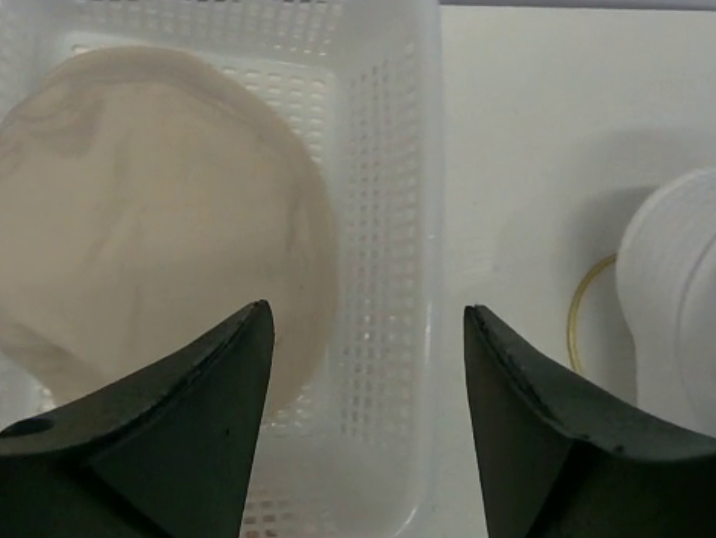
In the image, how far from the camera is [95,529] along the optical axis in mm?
64

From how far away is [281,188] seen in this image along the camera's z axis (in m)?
0.279

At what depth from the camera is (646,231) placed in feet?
1.248

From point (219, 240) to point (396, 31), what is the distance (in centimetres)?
18.5

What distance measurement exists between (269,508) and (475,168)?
11.13 inches

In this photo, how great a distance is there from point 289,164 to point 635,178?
1.173ft

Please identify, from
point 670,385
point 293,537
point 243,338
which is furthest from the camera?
point 670,385

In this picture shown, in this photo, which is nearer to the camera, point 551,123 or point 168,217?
point 168,217

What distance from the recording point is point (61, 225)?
249 mm

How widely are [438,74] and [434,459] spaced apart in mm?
222

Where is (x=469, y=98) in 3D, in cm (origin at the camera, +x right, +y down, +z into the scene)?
(8.9, -13.6, 47.0)

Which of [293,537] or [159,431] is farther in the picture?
[293,537]

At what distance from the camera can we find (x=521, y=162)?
47.8 centimetres

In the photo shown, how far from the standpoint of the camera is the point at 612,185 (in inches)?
19.74

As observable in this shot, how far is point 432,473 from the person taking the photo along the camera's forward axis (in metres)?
0.337

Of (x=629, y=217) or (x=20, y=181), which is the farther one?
(x=629, y=217)

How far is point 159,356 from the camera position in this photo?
260 mm

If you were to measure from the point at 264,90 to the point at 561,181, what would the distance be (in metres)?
0.249

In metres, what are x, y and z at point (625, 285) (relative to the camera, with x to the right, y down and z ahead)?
(0.179, 0.011, 0.392)

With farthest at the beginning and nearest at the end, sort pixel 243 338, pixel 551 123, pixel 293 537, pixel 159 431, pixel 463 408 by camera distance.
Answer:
pixel 551 123 > pixel 463 408 > pixel 293 537 > pixel 243 338 > pixel 159 431

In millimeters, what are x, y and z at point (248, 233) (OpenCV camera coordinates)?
(-49, -16, 274)

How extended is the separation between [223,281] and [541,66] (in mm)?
354

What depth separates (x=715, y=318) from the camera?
328mm
